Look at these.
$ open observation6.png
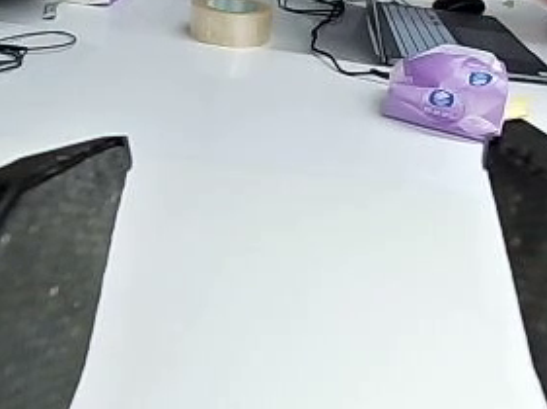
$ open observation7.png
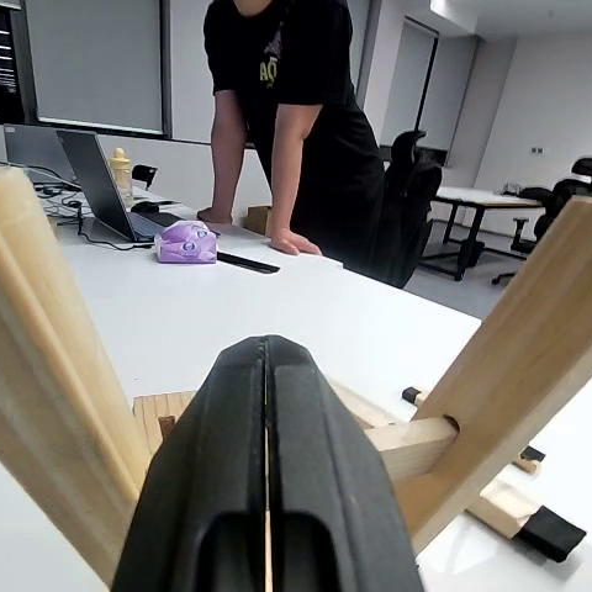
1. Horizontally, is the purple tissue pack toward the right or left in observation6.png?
right
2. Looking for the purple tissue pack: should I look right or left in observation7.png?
left
